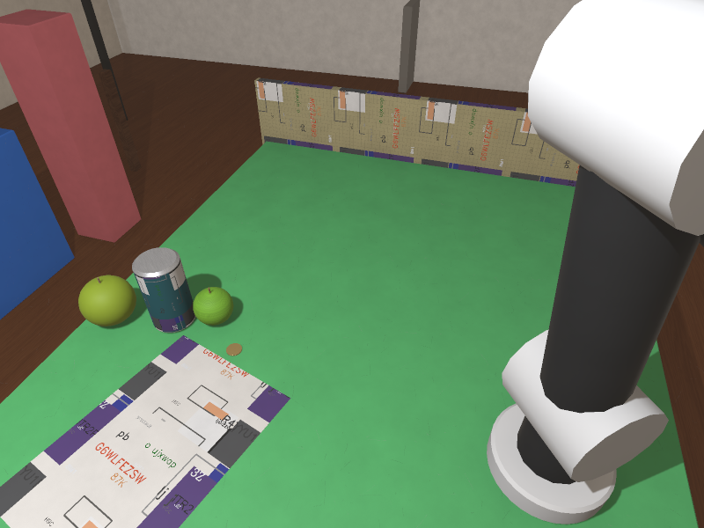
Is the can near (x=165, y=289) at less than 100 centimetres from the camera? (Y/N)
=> Y
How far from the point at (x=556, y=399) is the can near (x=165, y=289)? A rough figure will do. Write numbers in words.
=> fifty-two centimetres
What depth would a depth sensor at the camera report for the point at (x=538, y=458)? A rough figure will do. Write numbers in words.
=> fifty-two centimetres
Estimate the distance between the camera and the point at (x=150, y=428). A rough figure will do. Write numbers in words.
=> sixty-two centimetres
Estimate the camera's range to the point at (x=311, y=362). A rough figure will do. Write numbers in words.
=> seventy centimetres
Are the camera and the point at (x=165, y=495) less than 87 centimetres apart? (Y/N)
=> Y
